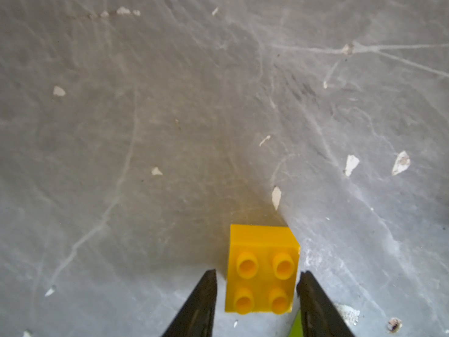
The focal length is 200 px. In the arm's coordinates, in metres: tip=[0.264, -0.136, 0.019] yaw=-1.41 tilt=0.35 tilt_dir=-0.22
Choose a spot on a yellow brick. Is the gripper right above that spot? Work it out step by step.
Yellow brick: at (264, 248)
Spot straight below the gripper: (255, 282)
Error right in the picture ≈ 0.003 m
Error up in the picture ≈ 0.020 m
Picture right, in the arm's axes = (cos(yaw), sin(yaw)) = (cos(-1.41), sin(-1.41)) = (0.160, -0.987)
Picture up, in the arm's axes = (-sin(yaw), cos(yaw)) = (0.987, 0.160)
Move = error right × picture right + error up × picture up = 0.003 × (0.160, -0.987) + 0.020 × (0.987, 0.160) = (0.020, 0.000) m
Target = tip + move = (0.264, -0.136) + (0.020, 0.000) = (0.284, -0.136) m
Length of the move = √(0.020² + 0.000²) = 0.02000 m
Lined up (within 0.02 m)? 0.02000 ≥ 0.02, so no
